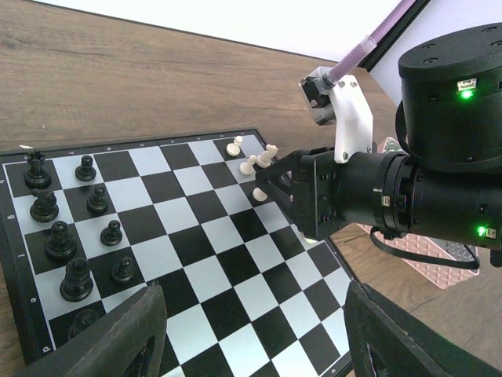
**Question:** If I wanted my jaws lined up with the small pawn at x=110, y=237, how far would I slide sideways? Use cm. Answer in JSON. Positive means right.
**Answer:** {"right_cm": -11}

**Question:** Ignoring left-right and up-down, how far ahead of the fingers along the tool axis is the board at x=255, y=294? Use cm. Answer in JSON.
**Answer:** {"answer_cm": 13}

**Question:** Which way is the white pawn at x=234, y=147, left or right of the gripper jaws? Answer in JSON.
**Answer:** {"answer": "left"}

